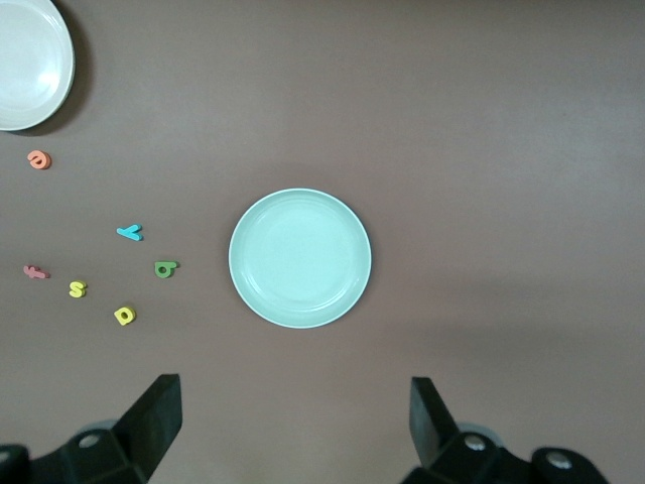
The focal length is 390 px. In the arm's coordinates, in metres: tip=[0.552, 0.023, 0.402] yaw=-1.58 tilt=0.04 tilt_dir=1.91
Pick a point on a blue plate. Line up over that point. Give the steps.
Blue plate: pixel (298, 251)
Spot straight below the gripper: (326, 249)
Error right in the picture ≈ -0.039 m
Error up in the picture ≈ -0.003 m
Picture right, in the arm's axes = (cos(yaw), sin(yaw)) = (cos(-1.58), sin(-1.58)) = (-0.009, -1.000)
Picture up, in the arm's axes = (-sin(yaw), cos(yaw)) = (1.000, -0.009)
Move = error right × picture right + error up × picture up = -0.039 × (-0.009, -1.000) + (-0.003) × (1.000, -0.009) = (-0.003, 0.039) m
Goal = tip + move = (0.552, 0.023) + (-0.003, 0.039) = (0.549, 0.062) m
Distance to move = √((-0.003)² + 0.039²) = 0.039 m
Lined up before the move (within 0.02 m)? 0.039 ≥ 0.02, so no
